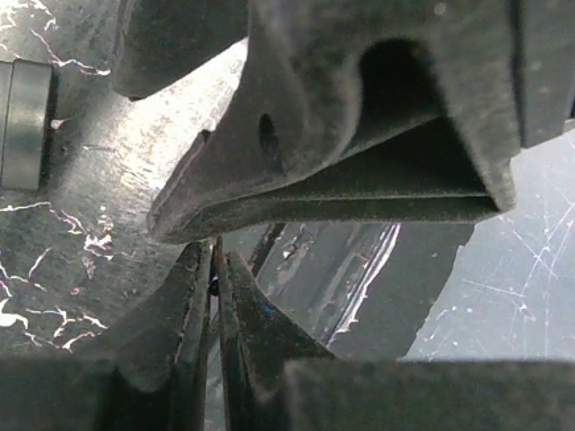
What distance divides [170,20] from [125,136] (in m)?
0.157

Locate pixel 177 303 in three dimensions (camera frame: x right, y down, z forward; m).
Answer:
(-0.020, 0.015, 0.099)

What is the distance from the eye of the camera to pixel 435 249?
36.8 cm

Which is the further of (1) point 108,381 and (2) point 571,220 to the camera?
(2) point 571,220

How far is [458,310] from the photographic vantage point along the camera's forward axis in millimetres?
387

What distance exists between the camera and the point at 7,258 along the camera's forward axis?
0.262 m

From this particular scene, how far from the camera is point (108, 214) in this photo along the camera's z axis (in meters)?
0.279

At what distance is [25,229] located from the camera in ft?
0.861

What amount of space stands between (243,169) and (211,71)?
215 mm

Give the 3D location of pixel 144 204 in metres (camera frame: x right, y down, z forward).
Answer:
(-0.073, -0.005, 0.283)

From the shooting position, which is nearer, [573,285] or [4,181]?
[4,181]

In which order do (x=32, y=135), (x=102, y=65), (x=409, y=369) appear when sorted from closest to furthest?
(x=409, y=369)
(x=32, y=135)
(x=102, y=65)

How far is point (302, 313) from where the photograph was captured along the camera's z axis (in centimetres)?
34.1

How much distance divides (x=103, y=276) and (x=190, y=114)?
94mm

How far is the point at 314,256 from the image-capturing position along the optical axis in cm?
33.6

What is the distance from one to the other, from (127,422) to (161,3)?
100 mm

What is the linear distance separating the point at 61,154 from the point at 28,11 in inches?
2.66

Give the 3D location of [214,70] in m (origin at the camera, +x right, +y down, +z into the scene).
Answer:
(-0.038, -0.074, 0.287)

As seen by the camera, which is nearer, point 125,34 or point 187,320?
point 187,320

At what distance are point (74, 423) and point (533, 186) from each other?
0.402 metres

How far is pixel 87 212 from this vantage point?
0.274 meters

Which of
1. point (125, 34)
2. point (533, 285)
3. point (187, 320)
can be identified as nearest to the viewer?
point (187, 320)

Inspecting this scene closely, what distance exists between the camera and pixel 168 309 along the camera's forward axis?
97 millimetres
